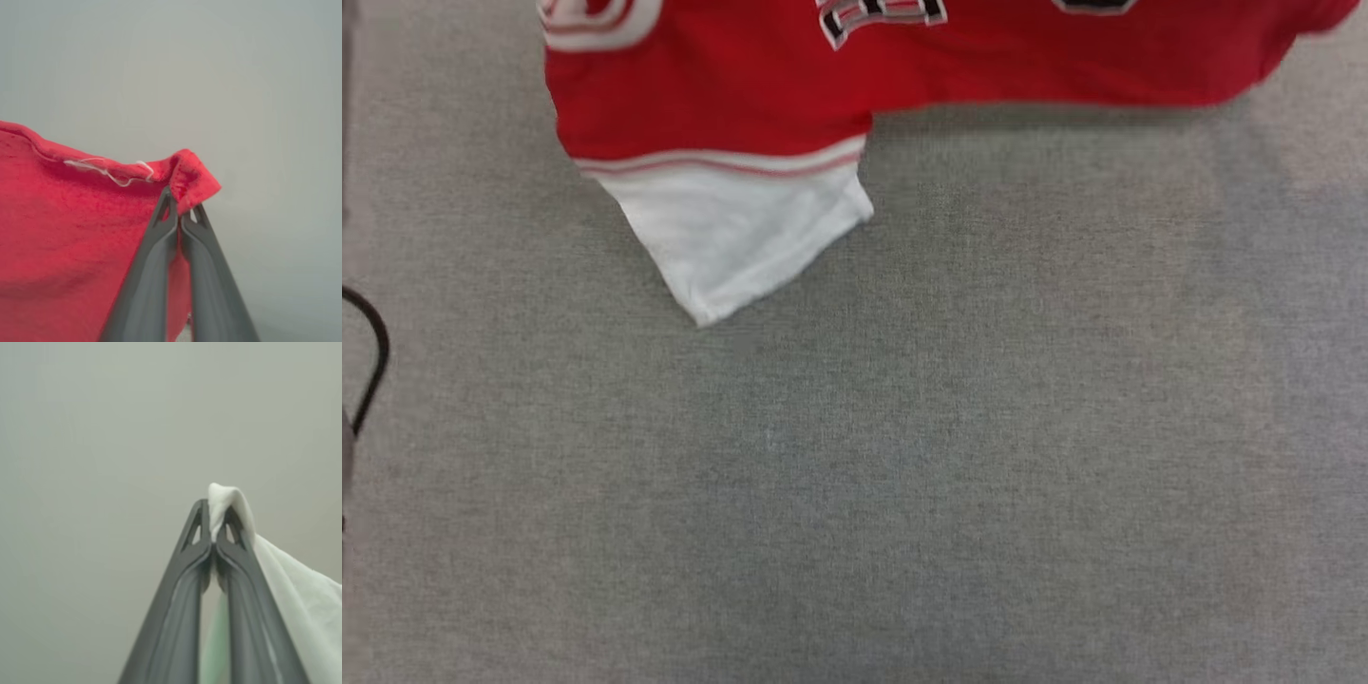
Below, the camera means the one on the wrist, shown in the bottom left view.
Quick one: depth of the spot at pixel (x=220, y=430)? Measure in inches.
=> Somewhere near 18.5in.
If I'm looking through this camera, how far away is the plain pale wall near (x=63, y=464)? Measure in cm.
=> About 46.0cm from the camera.
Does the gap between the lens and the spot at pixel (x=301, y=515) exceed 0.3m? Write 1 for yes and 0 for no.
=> 1
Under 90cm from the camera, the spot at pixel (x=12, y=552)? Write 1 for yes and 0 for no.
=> 1
